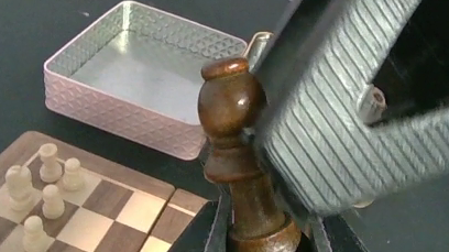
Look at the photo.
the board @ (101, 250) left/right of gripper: left
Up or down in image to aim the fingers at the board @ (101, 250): down
